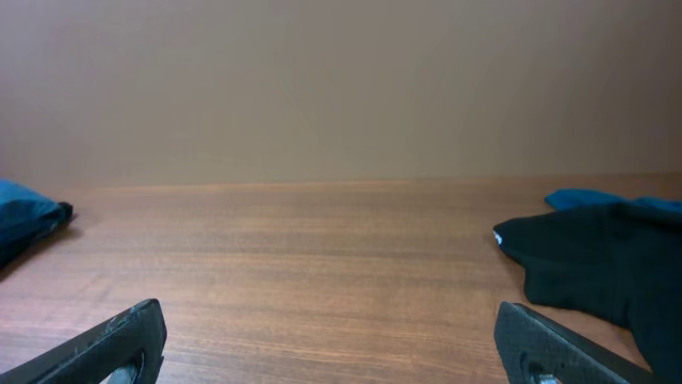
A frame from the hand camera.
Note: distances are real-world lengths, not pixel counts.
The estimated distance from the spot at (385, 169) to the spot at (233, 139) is 0.285 meters.
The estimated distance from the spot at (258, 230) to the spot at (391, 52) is 0.337 meters.
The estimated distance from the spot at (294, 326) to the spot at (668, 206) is 0.477 meters.
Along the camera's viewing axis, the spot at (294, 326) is 0.337 meters out.
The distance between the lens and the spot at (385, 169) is 0.621 meters.
